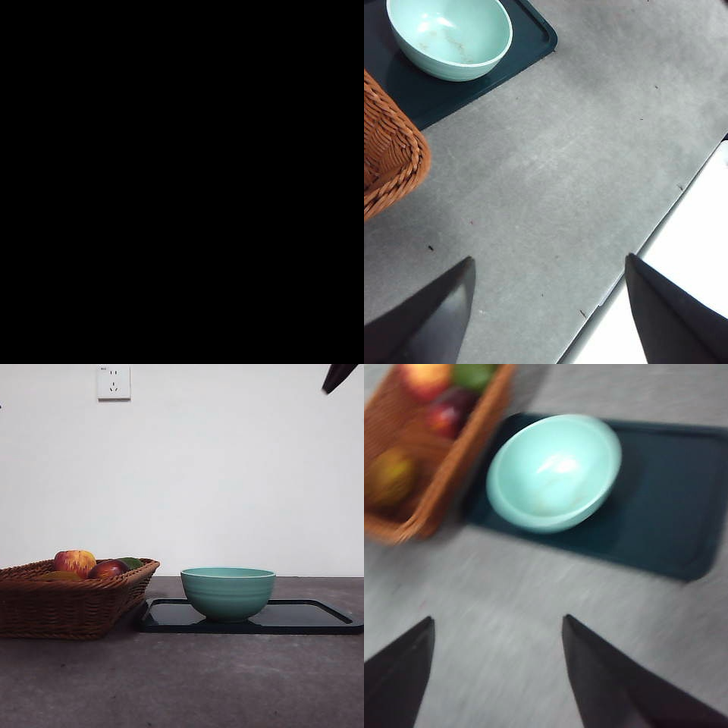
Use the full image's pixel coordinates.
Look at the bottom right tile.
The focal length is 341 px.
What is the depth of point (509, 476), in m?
0.365
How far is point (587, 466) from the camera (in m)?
0.359
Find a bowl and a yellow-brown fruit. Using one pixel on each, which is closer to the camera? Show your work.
Bowl: pixel (554, 469), depth ~ 38.1 cm
Yellow-brown fruit: pixel (393, 477), depth ~ 42.5 cm
Comparison: 38.1 < 42.5
Answer: bowl
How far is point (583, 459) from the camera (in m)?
0.361
